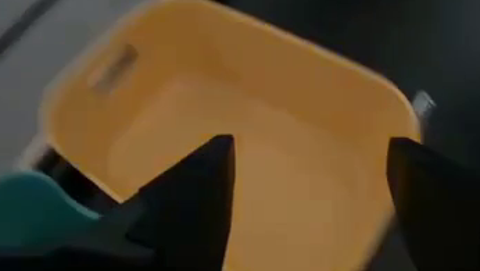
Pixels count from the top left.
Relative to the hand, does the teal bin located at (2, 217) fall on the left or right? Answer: left
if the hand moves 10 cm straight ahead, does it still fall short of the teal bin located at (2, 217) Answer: no
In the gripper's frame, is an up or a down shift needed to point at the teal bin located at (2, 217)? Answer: down
